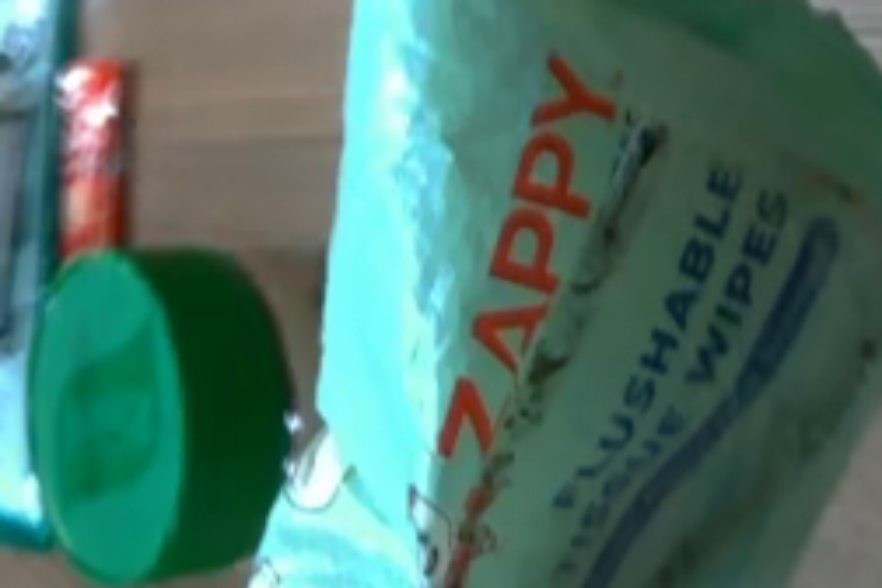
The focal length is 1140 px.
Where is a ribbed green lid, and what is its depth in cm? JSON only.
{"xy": [159, 365], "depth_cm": 20.3}
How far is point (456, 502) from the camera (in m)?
0.089
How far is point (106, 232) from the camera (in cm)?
38.1
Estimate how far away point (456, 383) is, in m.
0.089
